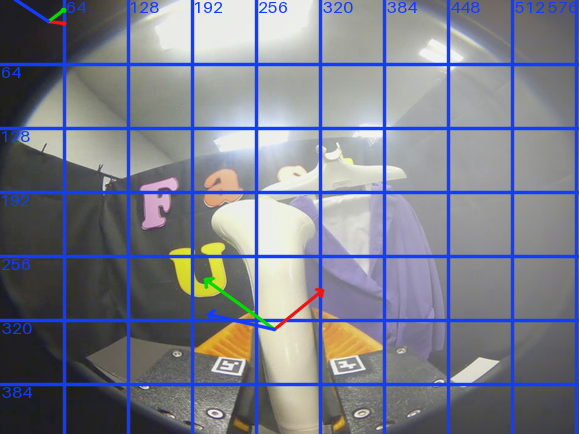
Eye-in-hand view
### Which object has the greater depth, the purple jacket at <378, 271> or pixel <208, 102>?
pixel <208, 102>

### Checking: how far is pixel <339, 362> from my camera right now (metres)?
0.055

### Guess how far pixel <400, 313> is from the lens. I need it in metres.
0.337

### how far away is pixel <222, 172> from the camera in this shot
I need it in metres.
1.063

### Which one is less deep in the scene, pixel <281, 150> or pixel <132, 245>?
pixel <132, 245>

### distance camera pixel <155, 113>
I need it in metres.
1.504

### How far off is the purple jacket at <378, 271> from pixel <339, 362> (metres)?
0.375

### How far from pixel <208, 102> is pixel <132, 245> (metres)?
1.852

